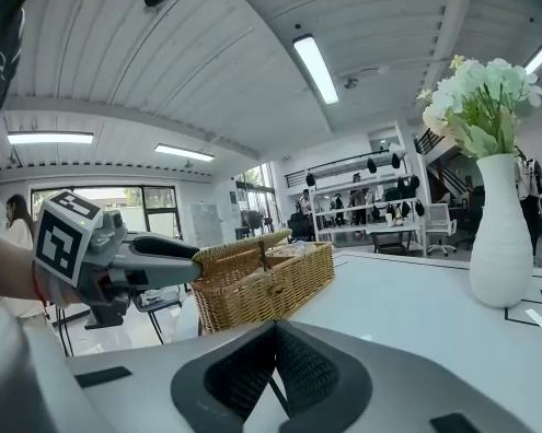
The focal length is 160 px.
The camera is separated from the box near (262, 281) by 0.22 m.
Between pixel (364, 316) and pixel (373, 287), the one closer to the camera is pixel (364, 316).
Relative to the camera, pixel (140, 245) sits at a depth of 0.19 m.
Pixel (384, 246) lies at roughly 2.18 m from the camera.
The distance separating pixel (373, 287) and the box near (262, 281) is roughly 0.24 m.
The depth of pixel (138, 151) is 2.82 m.
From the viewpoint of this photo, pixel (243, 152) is 3.92 m away.
